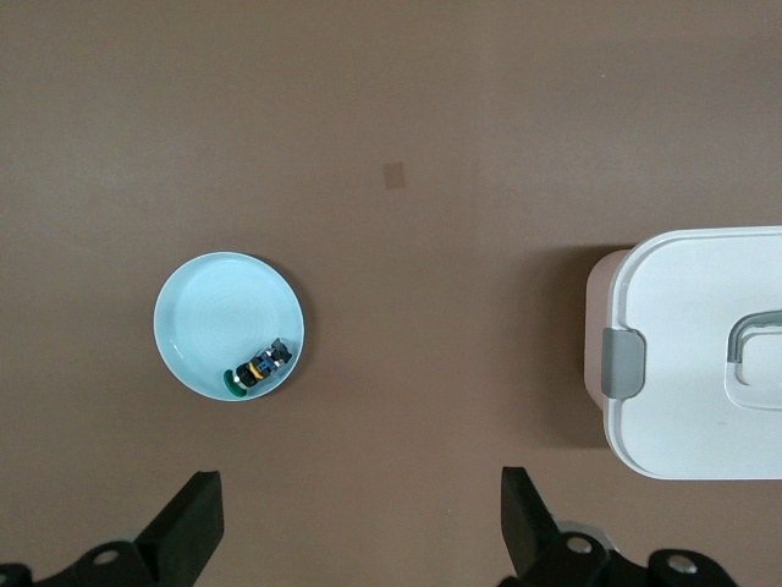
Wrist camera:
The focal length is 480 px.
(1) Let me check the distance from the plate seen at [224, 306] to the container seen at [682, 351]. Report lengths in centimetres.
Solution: Around 49.9 centimetres
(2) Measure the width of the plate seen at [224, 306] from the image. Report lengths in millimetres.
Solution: Around 183 millimetres
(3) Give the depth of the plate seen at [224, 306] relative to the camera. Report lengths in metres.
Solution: Around 0.585 metres
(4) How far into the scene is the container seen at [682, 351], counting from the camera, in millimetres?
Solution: Around 427 millimetres
